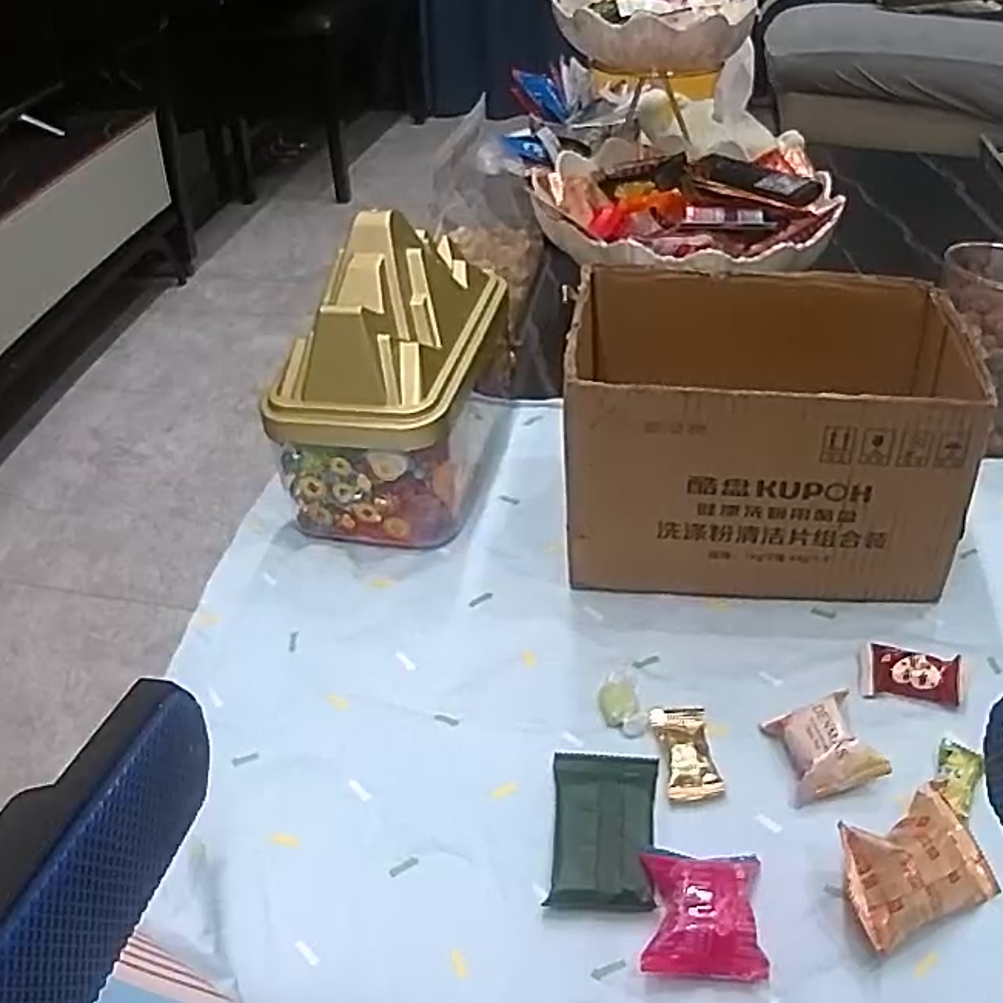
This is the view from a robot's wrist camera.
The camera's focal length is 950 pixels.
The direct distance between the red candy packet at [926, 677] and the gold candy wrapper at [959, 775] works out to 67mm.
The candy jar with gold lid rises 170mm from the table.
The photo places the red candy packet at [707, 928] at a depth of 363mm.
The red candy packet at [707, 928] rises 25mm from the table.
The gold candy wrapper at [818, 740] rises 27mm from the table.
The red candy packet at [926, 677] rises 15mm from the table.
